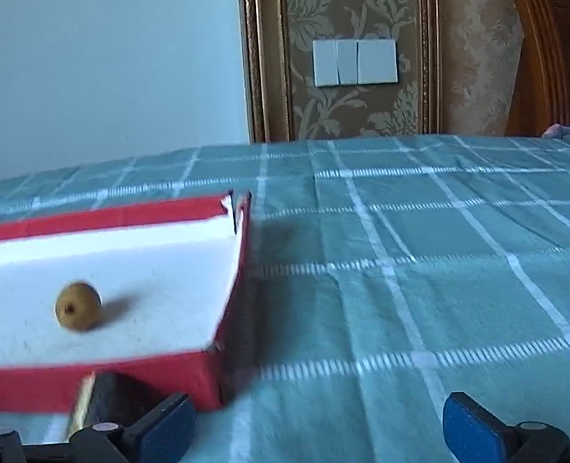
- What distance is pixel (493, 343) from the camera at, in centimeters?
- 23.0 cm.
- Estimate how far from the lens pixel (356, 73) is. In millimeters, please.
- Estimated at 895 mm.
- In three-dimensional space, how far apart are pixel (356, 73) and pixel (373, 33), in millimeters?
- It comes to 91 mm.
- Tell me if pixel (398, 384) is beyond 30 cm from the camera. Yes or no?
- No.
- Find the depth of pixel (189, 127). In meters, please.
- Around 0.929 m.
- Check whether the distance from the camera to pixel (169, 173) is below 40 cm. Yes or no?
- No.
